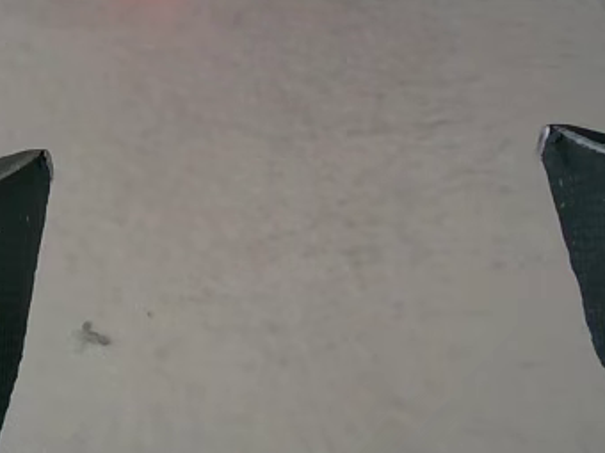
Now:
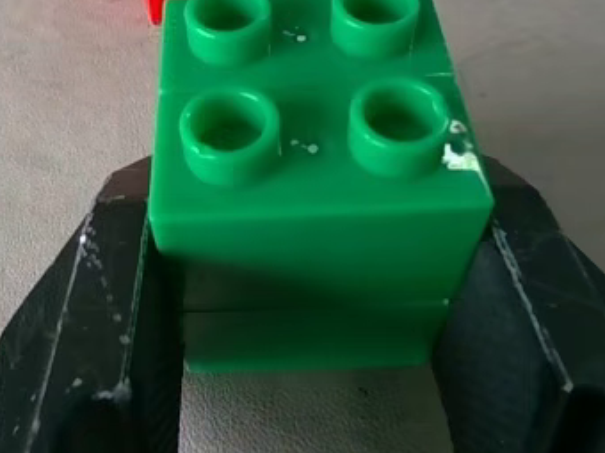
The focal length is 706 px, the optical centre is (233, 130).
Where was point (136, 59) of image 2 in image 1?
[87, 10]
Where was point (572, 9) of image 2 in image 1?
out of view
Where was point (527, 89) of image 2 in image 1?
[269, 25]
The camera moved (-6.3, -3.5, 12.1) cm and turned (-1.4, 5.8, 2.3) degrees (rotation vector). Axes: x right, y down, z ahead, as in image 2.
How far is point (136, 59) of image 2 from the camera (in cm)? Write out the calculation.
In image 1: (87, 10)
Lens distortion: small
Corrected for the turn = (87, 10) rotated by (1.4, -5.8, -2.3) degrees = (5, -4)
Parallax in x = 5 - 136 = -131 px
Pixels from centre = 5 - 233 = -228 px
Depth = (focal length * move right - pixels from centre * move ahead) / parallax = (706 * (-6.3) - (-228) * 12.1) / (-131) = (-4447.8 - (-2758.8)) / (-131) = -1689 / (-131) = 12.9 cm
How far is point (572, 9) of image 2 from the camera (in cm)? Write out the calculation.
In image 1: out of view, so can't triangulate
Estimated depth ≈ 13.2 cm
